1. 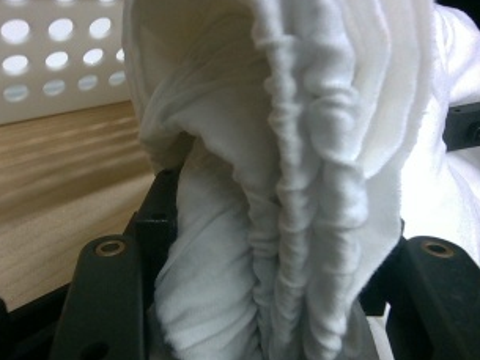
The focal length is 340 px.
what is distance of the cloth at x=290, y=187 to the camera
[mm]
about 61 mm
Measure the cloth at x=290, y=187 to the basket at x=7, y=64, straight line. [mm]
about 114 mm
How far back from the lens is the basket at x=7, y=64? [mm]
about 115 mm
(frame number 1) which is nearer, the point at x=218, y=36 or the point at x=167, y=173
the point at x=218, y=36
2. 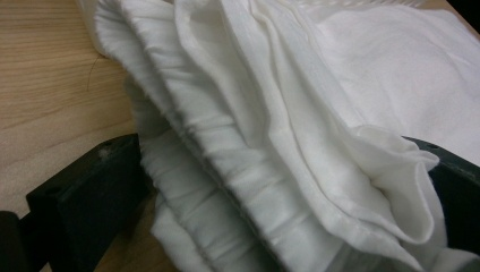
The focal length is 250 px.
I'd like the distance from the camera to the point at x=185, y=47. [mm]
about 63 mm
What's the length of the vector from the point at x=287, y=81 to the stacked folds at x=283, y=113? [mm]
about 9 mm
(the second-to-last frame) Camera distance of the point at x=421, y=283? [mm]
about 62 mm
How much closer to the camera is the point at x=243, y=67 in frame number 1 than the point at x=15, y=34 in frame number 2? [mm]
34 mm
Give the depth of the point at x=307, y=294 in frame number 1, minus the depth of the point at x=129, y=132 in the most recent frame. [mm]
-36 mm
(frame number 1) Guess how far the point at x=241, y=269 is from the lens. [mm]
about 71 mm
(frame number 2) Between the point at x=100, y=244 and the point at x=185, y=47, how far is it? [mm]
about 56 mm
